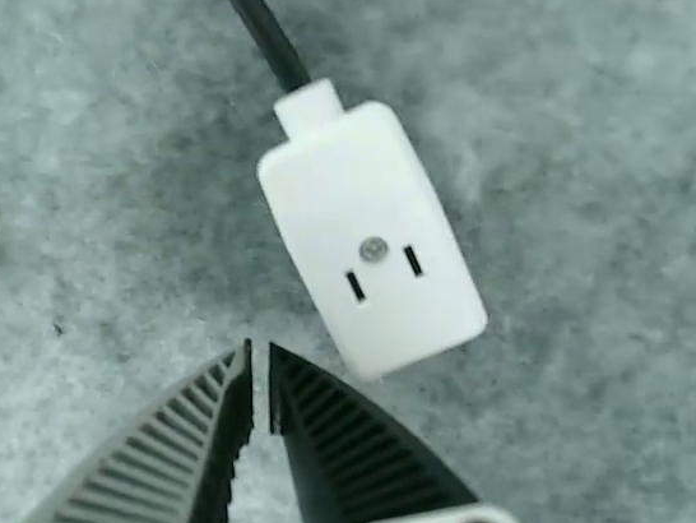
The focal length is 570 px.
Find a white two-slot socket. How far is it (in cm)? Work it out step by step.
Pixel: (365, 231)
Edge pixels: (301, 90), (424, 357)
Size in the image = sqrt((424 - 301)^2 + (357 - 90)^2) = 294 px
Physical size ≈ 5.6 cm
Depth = focal length * physical size / size in the image = 570 * 5.6 / 294 = 10.9 cm
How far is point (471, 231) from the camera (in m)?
0.127
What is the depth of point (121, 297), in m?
0.137
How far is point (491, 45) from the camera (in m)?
0.117
